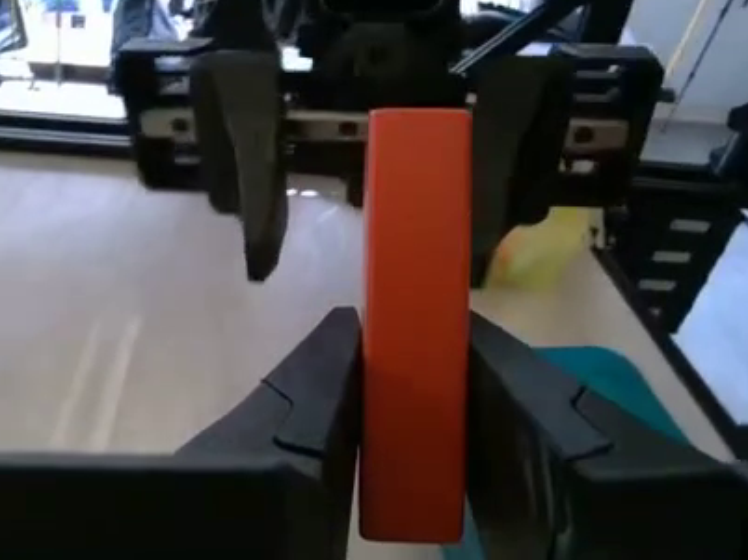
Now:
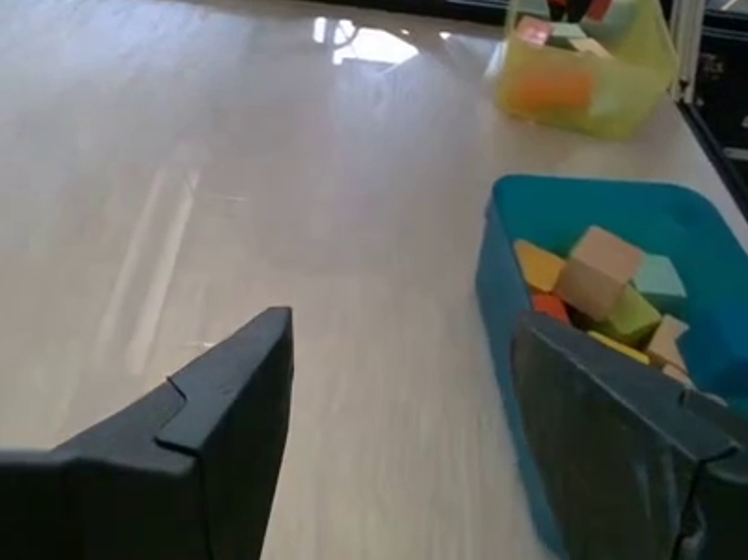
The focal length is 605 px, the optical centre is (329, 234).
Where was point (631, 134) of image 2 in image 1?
[553, 283]
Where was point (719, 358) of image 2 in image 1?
hidden
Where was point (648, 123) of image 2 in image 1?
[566, 270]
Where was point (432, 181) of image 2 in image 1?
hidden
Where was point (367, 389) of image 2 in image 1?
out of view
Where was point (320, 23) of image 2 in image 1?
hidden
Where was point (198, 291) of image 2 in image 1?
hidden
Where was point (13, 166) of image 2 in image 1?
out of view
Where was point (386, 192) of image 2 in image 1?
hidden
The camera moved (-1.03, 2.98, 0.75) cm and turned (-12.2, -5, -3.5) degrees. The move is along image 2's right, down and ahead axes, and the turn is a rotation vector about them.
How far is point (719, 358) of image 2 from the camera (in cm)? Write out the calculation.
Match in image 1: hidden, so can't triangulate
Depth by eye: about 27.6 cm
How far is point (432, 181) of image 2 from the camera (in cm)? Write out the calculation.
Match in image 1: hidden, so can't triangulate
Depth by eye: about 43.2 cm
